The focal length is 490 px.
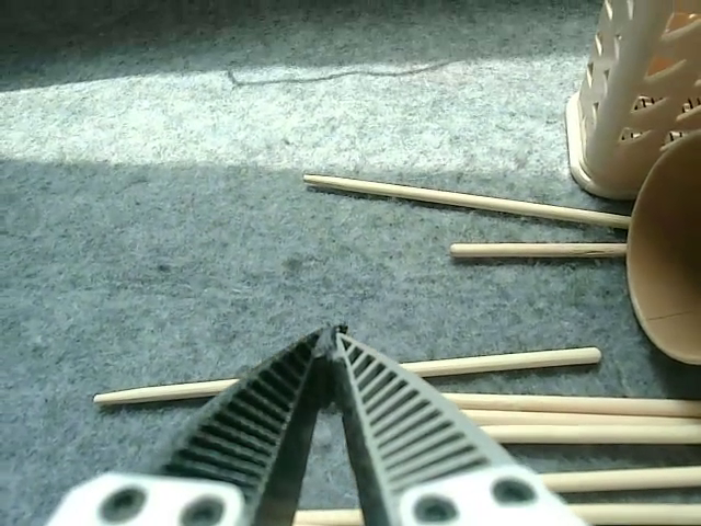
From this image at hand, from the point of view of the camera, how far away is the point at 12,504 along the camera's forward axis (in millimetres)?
180

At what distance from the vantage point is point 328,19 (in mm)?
330

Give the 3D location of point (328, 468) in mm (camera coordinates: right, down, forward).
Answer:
(-7, 71, 172)

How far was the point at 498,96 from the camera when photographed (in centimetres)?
26.4

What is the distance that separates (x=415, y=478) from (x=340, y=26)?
0.308 metres

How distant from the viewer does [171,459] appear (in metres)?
0.085

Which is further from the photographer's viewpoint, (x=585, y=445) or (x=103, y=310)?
(x=103, y=310)

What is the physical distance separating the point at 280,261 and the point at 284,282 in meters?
0.012

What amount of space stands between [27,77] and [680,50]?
383 mm

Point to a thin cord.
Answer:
[330,77]

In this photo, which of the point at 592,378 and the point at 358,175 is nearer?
the point at 592,378

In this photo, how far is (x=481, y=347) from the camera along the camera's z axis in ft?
0.618

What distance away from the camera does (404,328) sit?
0.646ft

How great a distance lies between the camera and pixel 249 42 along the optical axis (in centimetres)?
32.7

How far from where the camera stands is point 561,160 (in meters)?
0.234

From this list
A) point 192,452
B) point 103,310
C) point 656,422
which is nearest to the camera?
point 192,452

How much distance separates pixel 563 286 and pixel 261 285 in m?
0.126

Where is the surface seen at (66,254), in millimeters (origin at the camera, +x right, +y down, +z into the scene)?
(-140, -3, 246)
